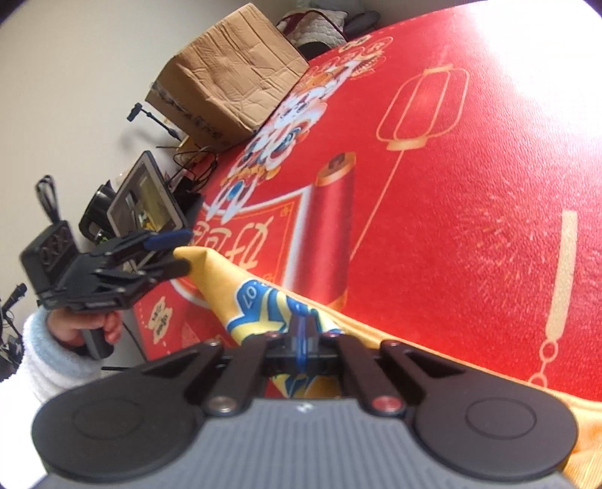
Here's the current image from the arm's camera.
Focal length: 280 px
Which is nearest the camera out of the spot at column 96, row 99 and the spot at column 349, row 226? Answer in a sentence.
The spot at column 349, row 226 is closer.
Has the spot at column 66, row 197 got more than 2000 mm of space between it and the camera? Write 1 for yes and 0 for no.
0
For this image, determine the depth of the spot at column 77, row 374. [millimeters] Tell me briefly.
Roughly 258 mm.
